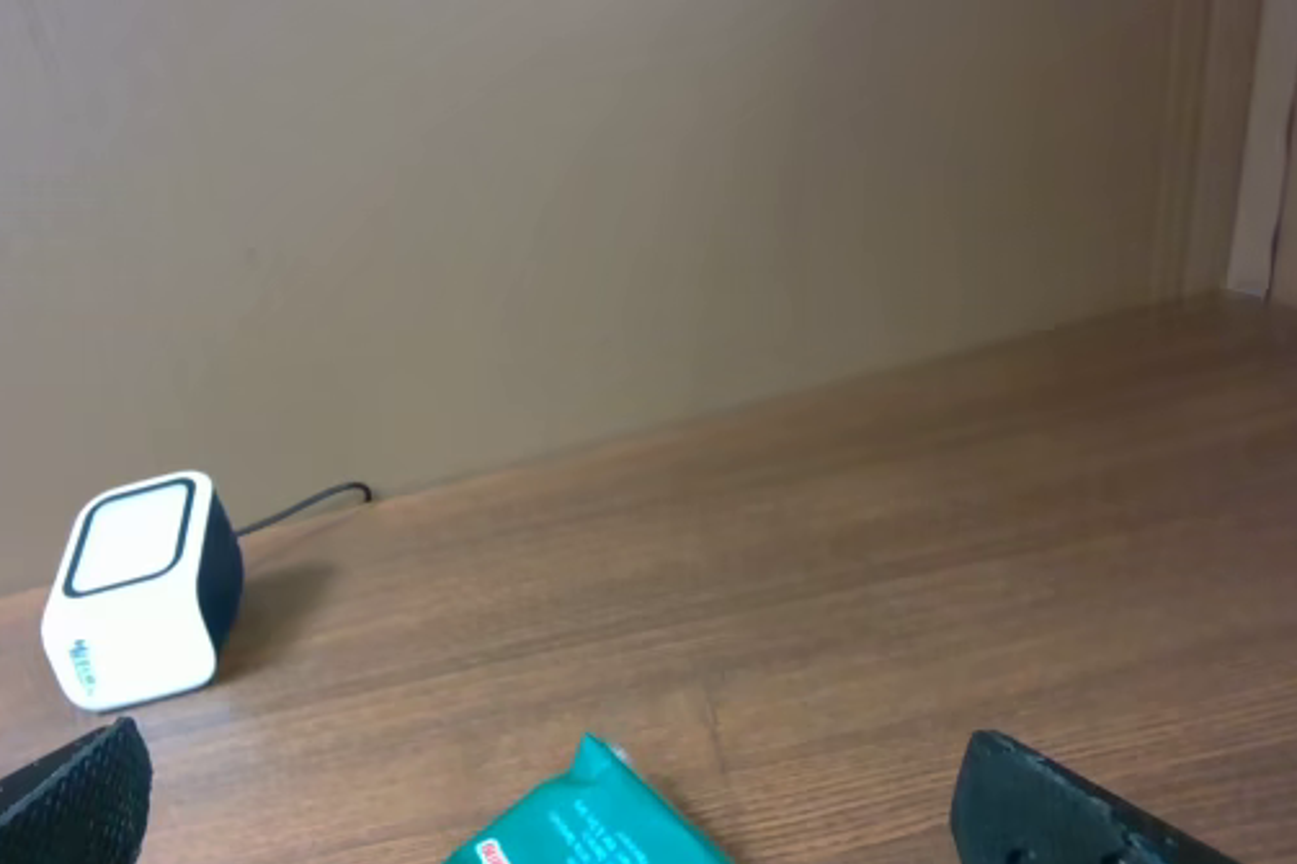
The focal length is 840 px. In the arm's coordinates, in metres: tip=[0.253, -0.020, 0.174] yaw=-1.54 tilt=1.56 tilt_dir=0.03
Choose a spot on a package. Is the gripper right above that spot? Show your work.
Package: at (591, 860)
Going straight down, the gripper lands: below the picture
Gap right in the picture ≈ -0.024 m
Gap up in the picture ≈ 0.119 m
Picture right, in the arm's axes = (cos(yaw), sin(yaw)) = (cos(-1.54), sin(-1.54)) = (0.031, -1.000)
Picture up, in the arm's axes = (-sin(yaw), cos(yaw)) = (1.000, 0.031)
Move = gap right * picture right + gap up * picture up = -0.024 * (0.031, -1.000) + 0.119 * (1.000, 0.031) = (0.118, 0.028) m
Goal = tip + move = (0.253, -0.020) + (0.118, 0.028) = (0.371, 0.008) m
Distance to move = sqrt(0.118^2 + 0.028^2) = 0.121 m
Lined up (within 0.02 m)? 0.121 >= 0.02, so no
